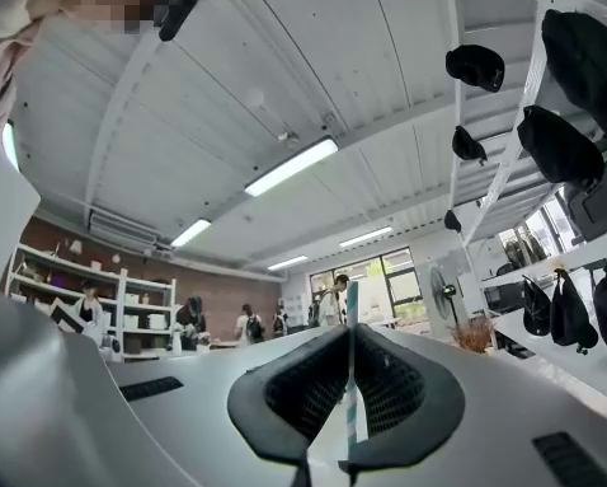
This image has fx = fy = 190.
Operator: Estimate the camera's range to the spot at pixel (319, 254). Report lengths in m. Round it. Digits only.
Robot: 5.28
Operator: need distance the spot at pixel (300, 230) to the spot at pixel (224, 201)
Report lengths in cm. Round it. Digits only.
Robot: 176
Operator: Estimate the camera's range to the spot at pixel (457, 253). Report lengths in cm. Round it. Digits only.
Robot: 366
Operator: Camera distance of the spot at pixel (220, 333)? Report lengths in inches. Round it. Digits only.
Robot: 184
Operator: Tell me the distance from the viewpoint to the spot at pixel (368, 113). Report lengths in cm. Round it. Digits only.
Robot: 172
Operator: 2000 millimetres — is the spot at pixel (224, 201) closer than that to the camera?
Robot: no
